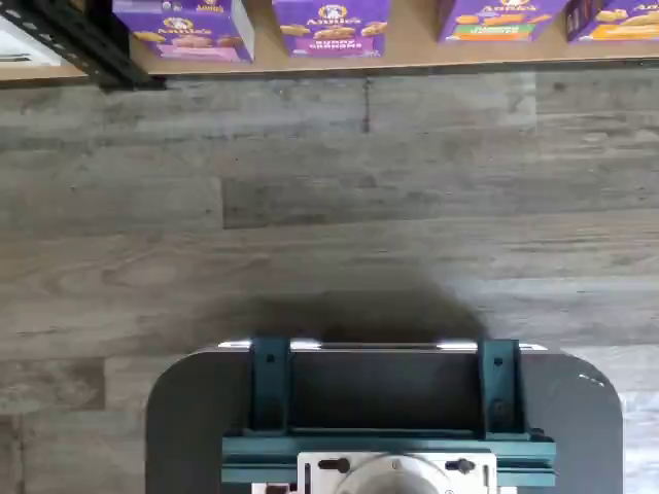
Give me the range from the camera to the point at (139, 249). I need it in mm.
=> 996
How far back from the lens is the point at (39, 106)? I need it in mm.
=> 1003
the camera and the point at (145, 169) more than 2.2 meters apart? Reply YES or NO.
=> NO
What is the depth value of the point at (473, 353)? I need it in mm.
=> 659
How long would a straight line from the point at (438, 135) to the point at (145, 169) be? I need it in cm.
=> 47.0
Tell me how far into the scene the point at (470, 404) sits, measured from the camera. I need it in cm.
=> 65.8
